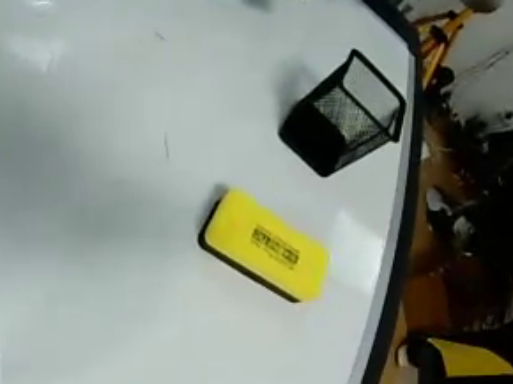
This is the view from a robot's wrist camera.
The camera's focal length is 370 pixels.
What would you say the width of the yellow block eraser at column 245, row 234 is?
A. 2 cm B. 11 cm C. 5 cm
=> C.
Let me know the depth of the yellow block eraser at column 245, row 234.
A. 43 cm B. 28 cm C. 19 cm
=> B.
